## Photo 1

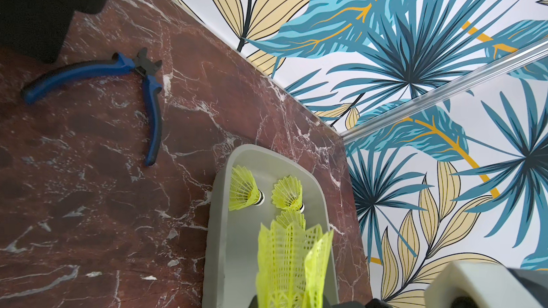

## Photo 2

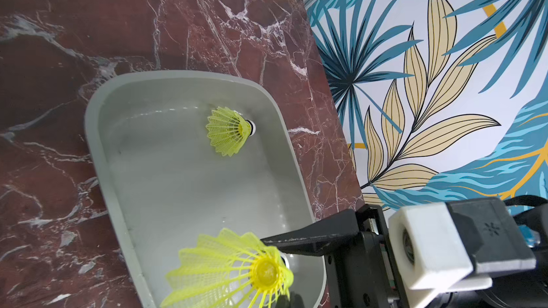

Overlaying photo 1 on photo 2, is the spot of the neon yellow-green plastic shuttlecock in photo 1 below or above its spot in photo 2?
below
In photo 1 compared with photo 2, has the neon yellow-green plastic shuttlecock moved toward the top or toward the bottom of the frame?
toward the bottom
